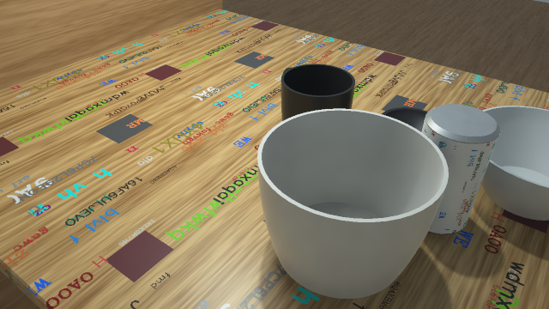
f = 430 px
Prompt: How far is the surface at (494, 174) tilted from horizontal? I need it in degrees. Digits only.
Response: 68

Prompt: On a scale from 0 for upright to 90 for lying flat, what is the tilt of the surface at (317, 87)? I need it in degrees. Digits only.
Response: 2

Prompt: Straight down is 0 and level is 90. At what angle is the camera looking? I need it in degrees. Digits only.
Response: 54

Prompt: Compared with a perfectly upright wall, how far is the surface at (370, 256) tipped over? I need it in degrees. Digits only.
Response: 5

